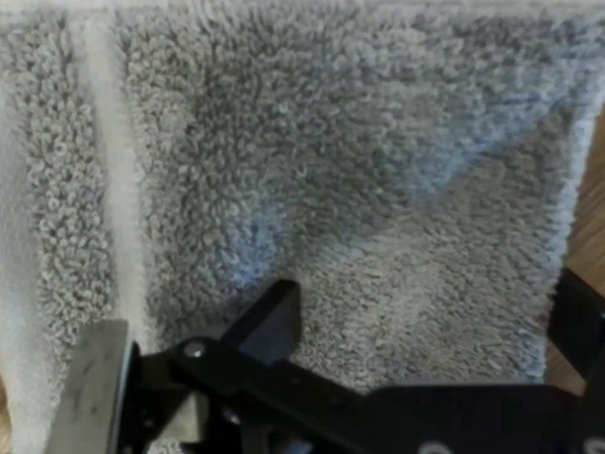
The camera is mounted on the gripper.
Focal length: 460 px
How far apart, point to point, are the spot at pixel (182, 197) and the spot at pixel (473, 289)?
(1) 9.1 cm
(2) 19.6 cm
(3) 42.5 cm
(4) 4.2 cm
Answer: (1)
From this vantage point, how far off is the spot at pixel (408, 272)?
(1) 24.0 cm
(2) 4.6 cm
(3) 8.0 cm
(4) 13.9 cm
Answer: (4)
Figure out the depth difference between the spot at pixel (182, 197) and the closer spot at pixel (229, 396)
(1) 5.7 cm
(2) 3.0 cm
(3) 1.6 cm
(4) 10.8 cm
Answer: (2)
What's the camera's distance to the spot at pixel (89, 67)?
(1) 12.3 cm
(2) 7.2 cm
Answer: (1)
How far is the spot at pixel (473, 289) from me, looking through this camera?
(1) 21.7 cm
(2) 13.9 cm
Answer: (2)
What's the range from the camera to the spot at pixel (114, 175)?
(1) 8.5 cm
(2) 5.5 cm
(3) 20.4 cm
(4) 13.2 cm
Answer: (4)
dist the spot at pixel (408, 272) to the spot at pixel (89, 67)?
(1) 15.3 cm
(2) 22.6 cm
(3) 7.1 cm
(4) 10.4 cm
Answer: (4)
